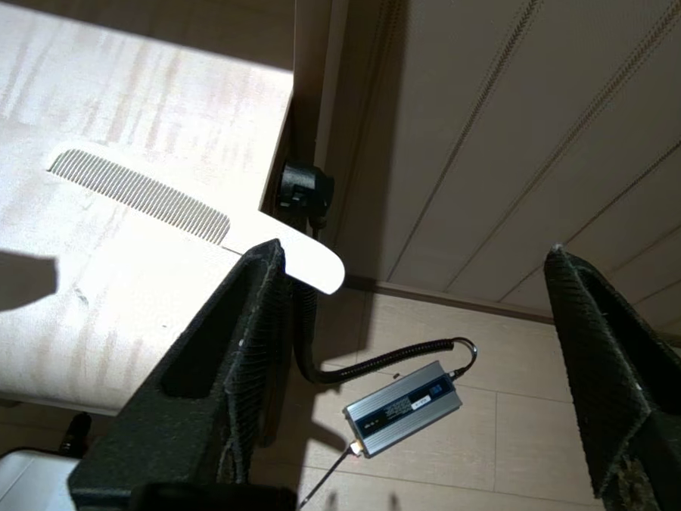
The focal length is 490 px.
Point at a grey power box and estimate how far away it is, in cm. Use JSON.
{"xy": [418, 400], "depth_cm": 109.2}
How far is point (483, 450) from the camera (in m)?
1.112
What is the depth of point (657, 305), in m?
1.078
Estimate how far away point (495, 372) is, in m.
1.188
